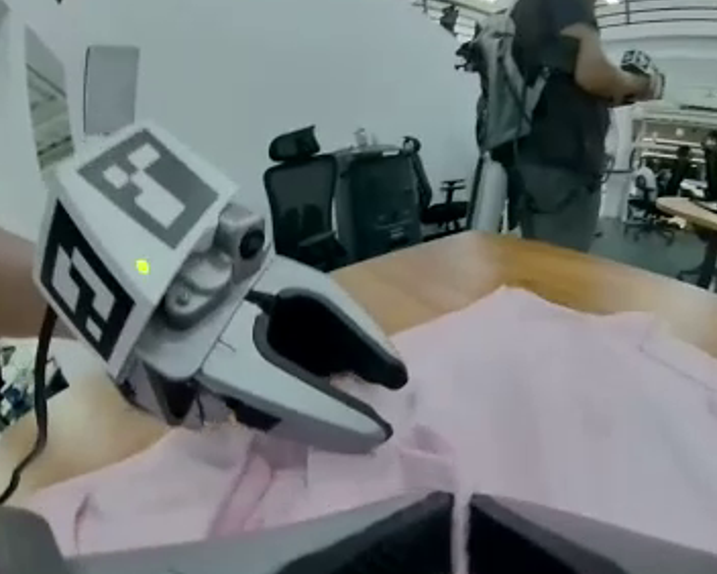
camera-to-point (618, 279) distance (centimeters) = 31.7
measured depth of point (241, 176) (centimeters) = 243.0
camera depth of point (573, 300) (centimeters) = 29.6
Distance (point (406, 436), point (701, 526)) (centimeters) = 18.1
